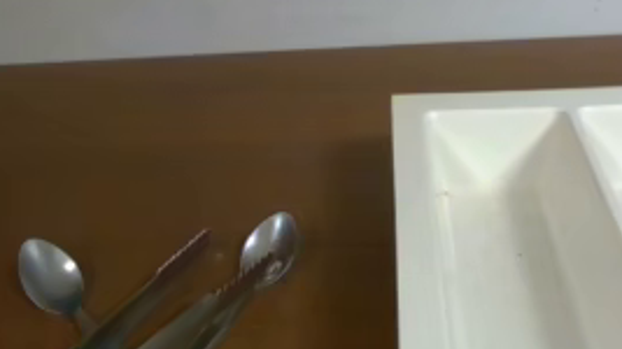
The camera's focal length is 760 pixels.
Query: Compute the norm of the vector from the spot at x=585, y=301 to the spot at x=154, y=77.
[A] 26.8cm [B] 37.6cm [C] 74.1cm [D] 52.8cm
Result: B
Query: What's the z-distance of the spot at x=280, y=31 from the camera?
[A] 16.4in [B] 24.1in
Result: B
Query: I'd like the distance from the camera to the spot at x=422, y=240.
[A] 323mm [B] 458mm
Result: A
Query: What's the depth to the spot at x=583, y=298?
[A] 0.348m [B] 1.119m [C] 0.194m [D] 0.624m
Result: A
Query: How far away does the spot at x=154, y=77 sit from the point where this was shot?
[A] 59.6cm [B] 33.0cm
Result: A
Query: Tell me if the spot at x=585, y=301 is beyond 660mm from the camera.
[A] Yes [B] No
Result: B
